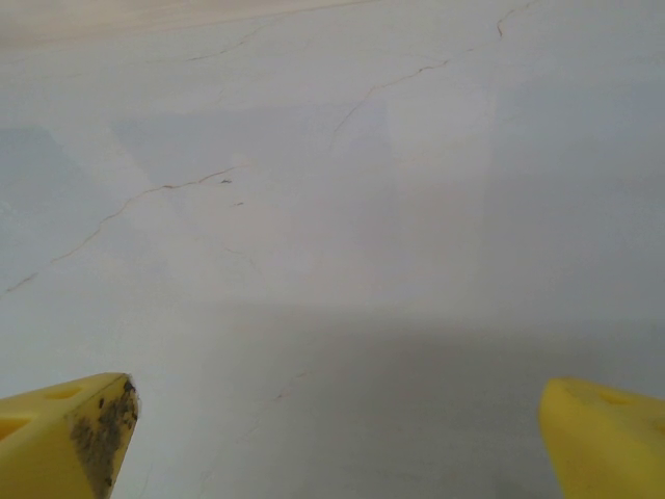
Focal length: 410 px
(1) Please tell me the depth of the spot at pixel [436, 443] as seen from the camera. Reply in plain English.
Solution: The spot at pixel [436, 443] has a depth from the camera of 5.6 inches.
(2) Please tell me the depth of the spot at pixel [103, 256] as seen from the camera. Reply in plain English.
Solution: The spot at pixel [103, 256] has a depth from the camera of 9.3 inches.
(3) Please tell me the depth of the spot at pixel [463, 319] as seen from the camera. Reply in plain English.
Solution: The spot at pixel [463, 319] has a depth from the camera of 6.6 inches.
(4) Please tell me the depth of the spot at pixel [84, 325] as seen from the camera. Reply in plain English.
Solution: The spot at pixel [84, 325] has a depth from the camera of 8.2 inches.
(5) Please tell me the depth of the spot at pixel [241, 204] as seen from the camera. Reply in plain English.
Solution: The spot at pixel [241, 204] has a depth from the camera of 9.4 inches.
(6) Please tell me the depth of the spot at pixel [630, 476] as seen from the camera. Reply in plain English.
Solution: The spot at pixel [630, 476] has a depth from the camera of 2.6 inches.
